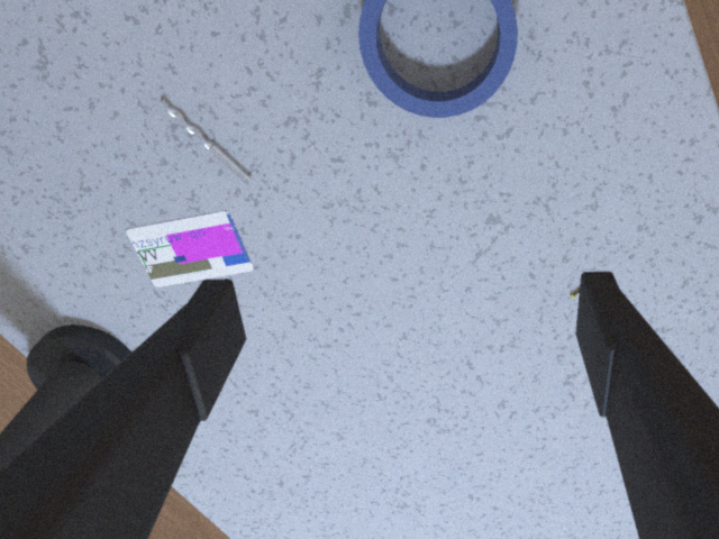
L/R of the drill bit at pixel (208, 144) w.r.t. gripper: left
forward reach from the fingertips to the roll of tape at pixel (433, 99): 0.305 metres
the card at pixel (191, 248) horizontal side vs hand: left
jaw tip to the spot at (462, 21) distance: 0.324 metres
